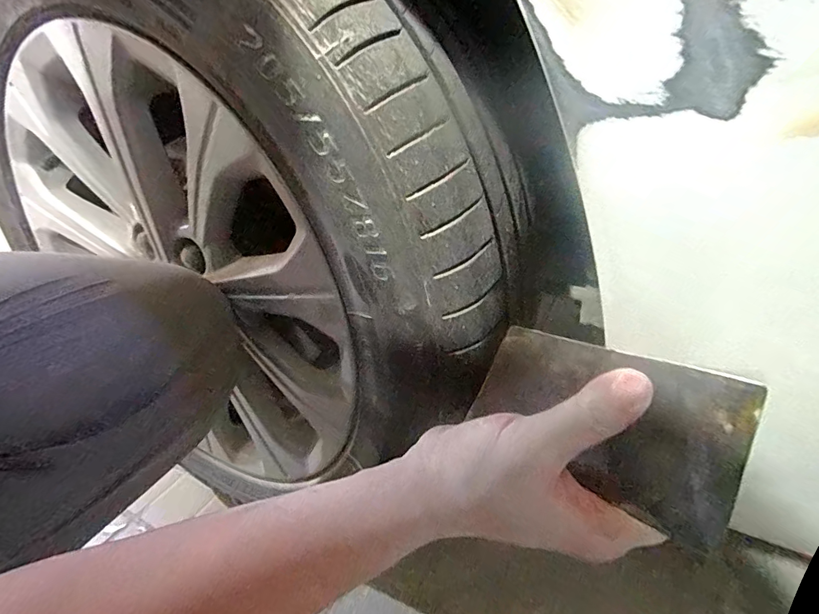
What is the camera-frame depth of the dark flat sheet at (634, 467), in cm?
20.1
